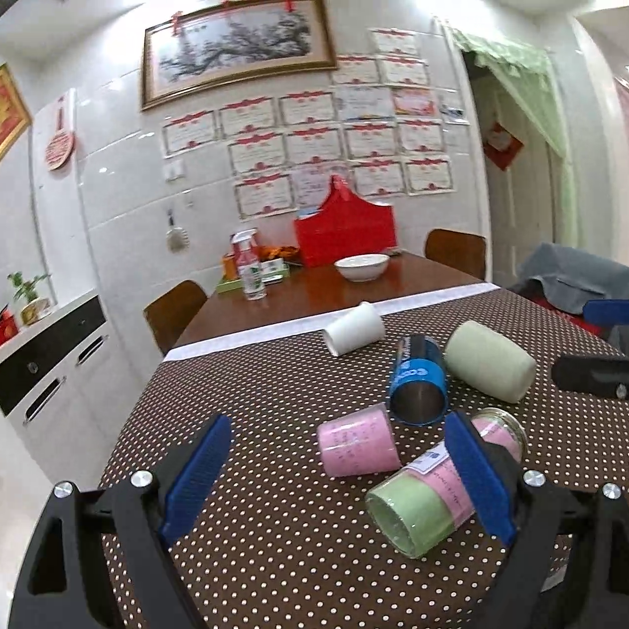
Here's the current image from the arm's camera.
What's the camera depth reading for the small pink cup at column 358, row 445?
Answer:
0.260m
Estimate the blue metal cup at column 418, row 381's real width, not how big it looks in the image.
Answer:
0.065m
Which is closer to where the photo was taken from, the pale green cup at column 490, row 359 or the red box?
Answer:
the pale green cup
Pick the farther one: the white paper cup at column 354, row 328 or the spray bottle.
Answer:
the spray bottle
Order the blue metal cup at column 418, row 381 and the dotted brown tablecloth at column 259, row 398 by distance to the camera: which is closest?
Answer:
the blue metal cup
